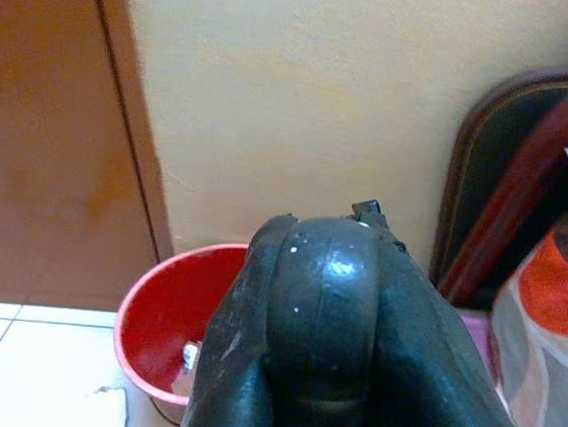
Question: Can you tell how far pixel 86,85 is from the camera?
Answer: Roughly 565 mm from the viewpoint.

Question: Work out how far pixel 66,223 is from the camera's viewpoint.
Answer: Pixel 66,223 sits about 765 mm away.

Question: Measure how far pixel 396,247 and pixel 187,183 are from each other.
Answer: Close to 621 mm.

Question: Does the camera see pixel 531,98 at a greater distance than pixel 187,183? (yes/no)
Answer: no

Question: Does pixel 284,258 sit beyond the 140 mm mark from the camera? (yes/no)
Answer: no

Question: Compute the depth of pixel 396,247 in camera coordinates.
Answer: Its depth is about 74 mm.

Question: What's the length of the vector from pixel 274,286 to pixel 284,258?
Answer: ~5 mm

